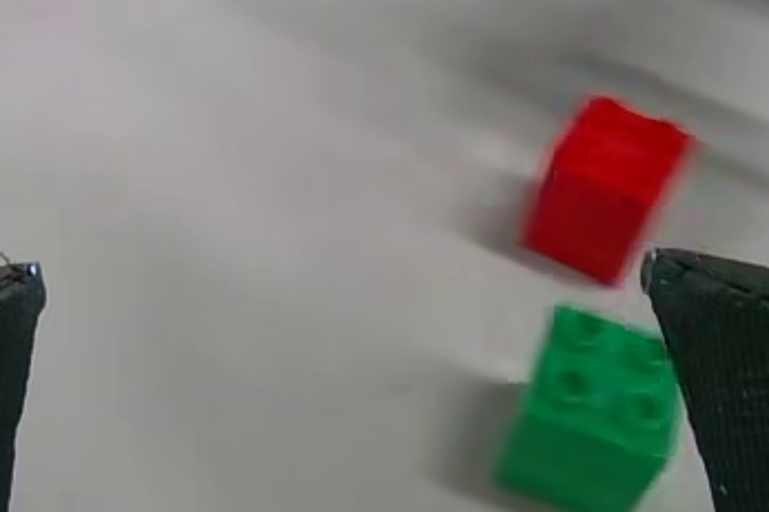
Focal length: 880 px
Query: What's the end-to-end length of the red cube @ <617, 158>? A rough figure will do. Reply in plain English.
Result: Looks like 45 millimetres.
Query: For my lab report, what is the width of the green cube @ <592, 435>? A rough figure will do. Reply in plain English.
Result: Looks like 29 millimetres.
Query: will need to grip the red cube @ <617, 158>, how wide is it
A rough figure will do. Reply in plain English.
Result: My estimate is 28 millimetres.
Query: From where this photo was taken, how far away is the red cube @ <617, 158>? A rough figure will do. Reply in plain English.
Result: Roughly 224 millimetres from the viewpoint.
